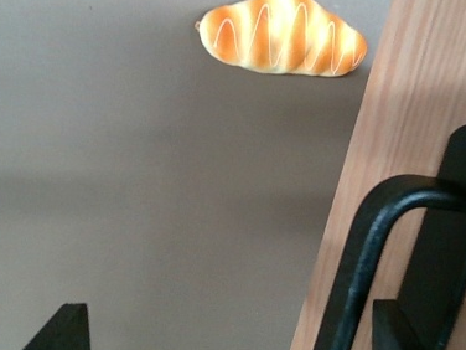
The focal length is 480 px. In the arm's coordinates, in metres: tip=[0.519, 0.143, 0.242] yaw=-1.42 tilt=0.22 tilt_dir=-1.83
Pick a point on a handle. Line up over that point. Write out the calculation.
Handle: at (360, 287)
Spot straight below the gripper: (185, 125)
Error right in the image ~ 0.039 m
Error up in the image ~ 0.008 m, ignoring height (the point only appears below the landing spot because of the viewpoint)
Image right, in the arm's axes = (cos(yaw), sin(yaw)) = (cos(-1.42), sin(-1.42)) = (0.150, -0.989)
Image up, in the arm's axes = (-sin(yaw), cos(yaw)) = (0.989, 0.150)
Move = error right * image right + error up * image up = 0.039 * (0.150, -0.989) + 0.008 * (0.989, 0.150) = (0.014, -0.037) m
Target = tip + move = (0.519, 0.143) + (0.014, -0.037) = (0.533, 0.106) m
Length of the move = sqrt(0.014**2 + (-0.037)**2) = 0.040 m
Lined up to begin with (within 0.02 m)? 0.040 >= 0.02, so no
